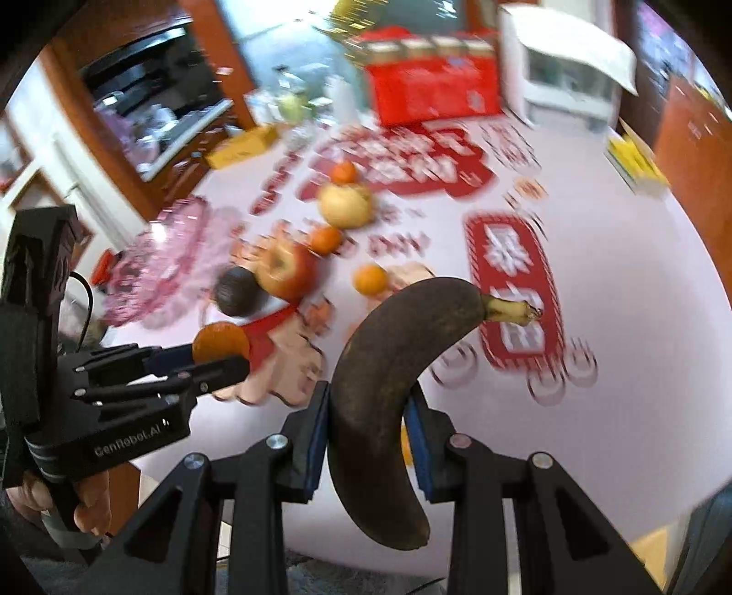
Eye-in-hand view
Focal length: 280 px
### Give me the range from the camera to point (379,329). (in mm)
109 mm

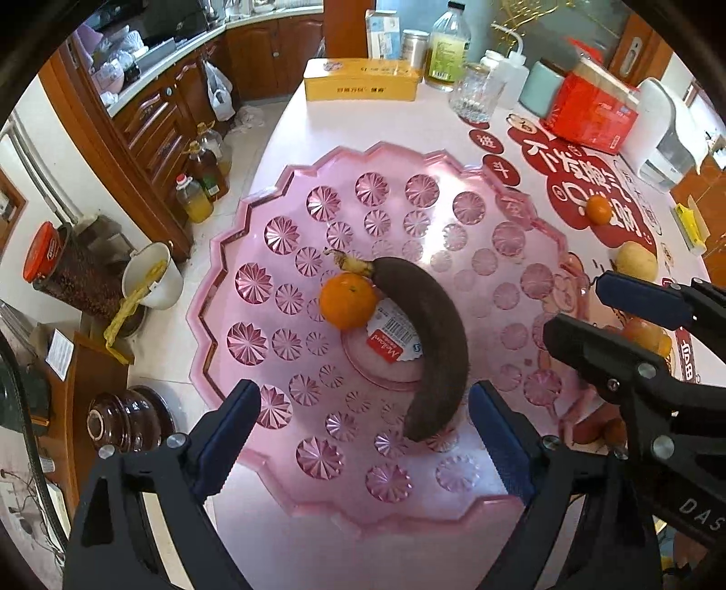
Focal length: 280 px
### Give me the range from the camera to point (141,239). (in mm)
847 mm

